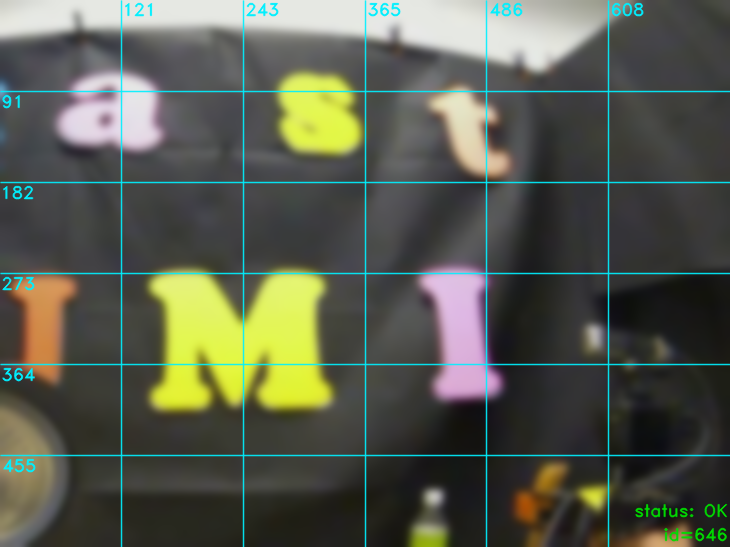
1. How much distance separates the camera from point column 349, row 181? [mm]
About 1244 mm.
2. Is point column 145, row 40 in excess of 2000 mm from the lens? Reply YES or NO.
NO.
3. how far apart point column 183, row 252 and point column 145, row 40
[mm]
About 617 mm.
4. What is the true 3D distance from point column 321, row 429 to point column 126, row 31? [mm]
About 1107 mm.
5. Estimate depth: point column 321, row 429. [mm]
About 1053 mm.
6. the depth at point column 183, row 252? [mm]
About 1083 mm.
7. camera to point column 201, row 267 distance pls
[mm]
About 1089 mm.
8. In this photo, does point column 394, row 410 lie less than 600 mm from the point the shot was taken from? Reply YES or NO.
NO.
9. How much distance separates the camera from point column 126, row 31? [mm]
About 1187 mm.
